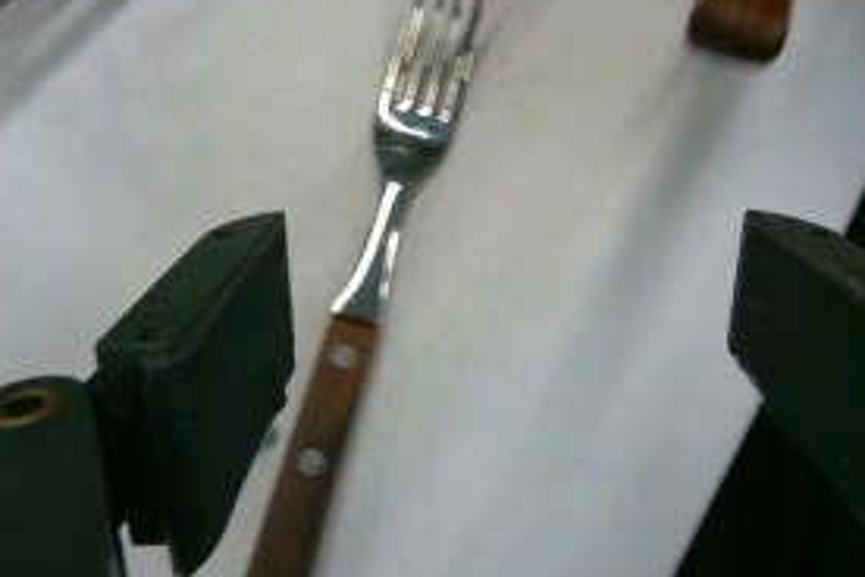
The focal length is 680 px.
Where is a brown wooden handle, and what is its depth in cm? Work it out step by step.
Location: (302, 497)
Endpoints: (290, 447), (341, 461)
Apparent span = sqrt((341 - 290)^2 + (461 - 447)^2) = 53 px
Actual span ≈ 1.3 cm
Depth = focal length * actual span / apparent span = 680 * 1.3 / 53 = 16.7 cm
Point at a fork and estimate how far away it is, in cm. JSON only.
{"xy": [430, 67], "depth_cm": 21.2}
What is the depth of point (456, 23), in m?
0.22
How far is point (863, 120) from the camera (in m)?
0.23
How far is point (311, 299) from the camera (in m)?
0.19
